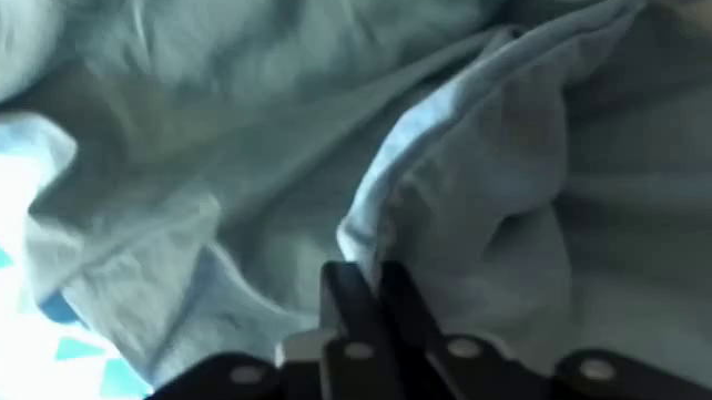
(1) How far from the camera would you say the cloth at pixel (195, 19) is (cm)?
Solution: 24.4 cm
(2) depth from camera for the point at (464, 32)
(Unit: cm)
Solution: 25.4 cm
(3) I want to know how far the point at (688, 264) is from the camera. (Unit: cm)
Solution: 28.0 cm
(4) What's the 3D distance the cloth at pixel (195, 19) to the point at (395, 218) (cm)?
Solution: 11.1 cm
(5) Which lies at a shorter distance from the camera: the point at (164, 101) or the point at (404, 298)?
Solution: the point at (404, 298)
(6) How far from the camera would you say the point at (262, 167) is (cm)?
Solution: 24.8 cm
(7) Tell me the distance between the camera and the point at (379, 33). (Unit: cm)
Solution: 25.5 cm
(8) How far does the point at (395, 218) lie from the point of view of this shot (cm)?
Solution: 17.0 cm
